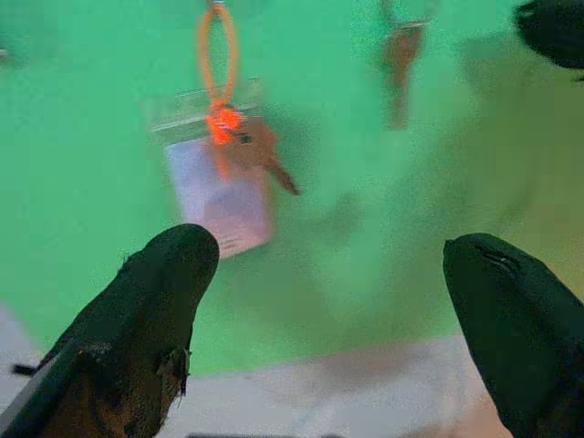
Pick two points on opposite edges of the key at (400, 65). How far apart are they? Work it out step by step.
Actual size ≈ 4.6 cm
Endpoints: (392, 116), (407, 24)
Size in the image = √((407 − 392)² + (116 − 24)²) = 93 px
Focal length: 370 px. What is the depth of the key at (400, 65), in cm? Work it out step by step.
Distance = focal length × actual size ÷ size in the image = 370 × 4.6 ÷ 93 = 18.3 cm
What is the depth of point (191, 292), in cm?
8.5
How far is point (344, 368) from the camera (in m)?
0.355
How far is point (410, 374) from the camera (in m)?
0.382
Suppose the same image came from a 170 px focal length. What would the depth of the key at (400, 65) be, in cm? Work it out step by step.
Distance = focal length × actual size ÷ size in the image = 170 × 4.6 ÷ 93 = 8.4 cm
